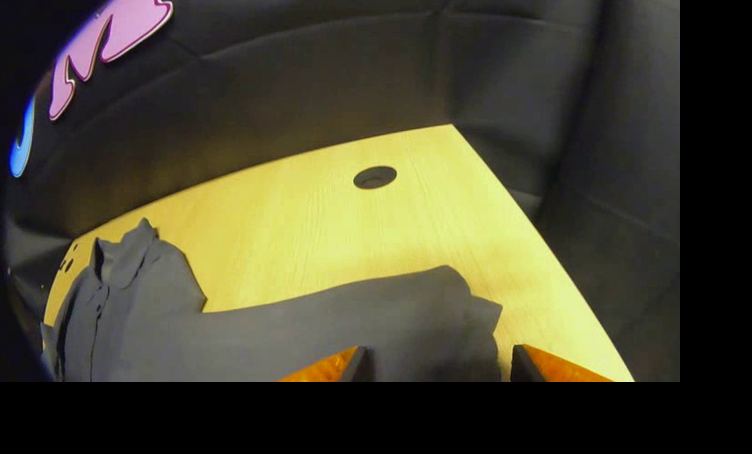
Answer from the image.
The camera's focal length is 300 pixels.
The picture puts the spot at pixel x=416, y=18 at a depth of 308 mm.
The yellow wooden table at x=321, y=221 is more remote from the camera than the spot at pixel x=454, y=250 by 88 mm.
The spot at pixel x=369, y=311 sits 176 mm from the camera.
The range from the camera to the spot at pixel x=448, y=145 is 369 mm.
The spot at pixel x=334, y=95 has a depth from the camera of 401 mm.
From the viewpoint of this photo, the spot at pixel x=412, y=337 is 148 mm away.
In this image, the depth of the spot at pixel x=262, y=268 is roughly 261 mm.
